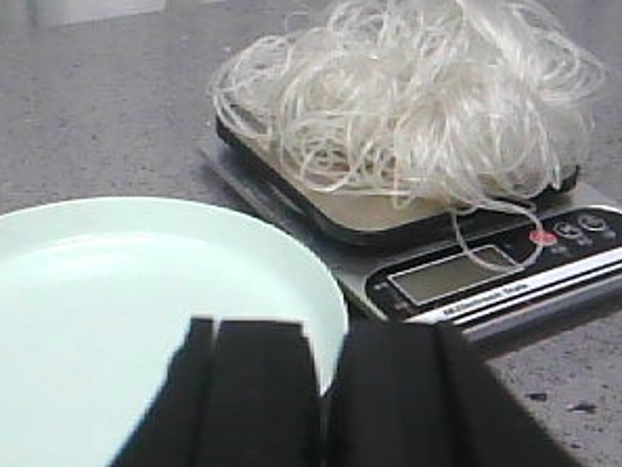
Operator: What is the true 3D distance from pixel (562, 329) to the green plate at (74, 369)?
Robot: ~19.4 cm
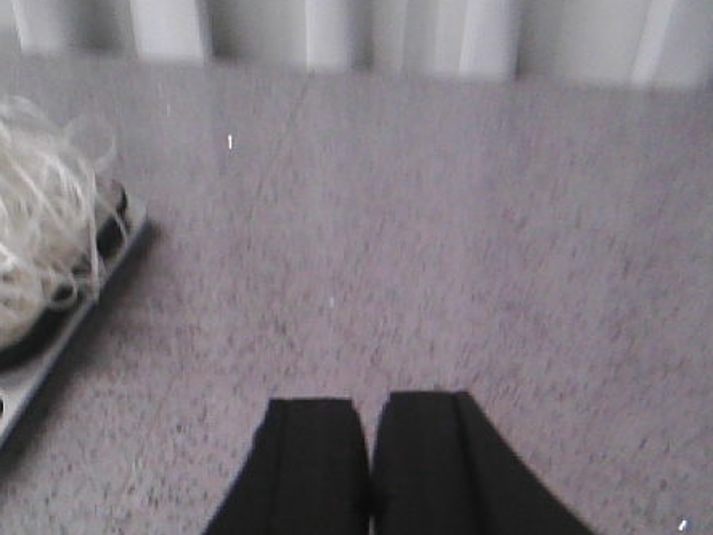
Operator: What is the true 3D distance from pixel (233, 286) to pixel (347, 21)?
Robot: ~31.5 cm
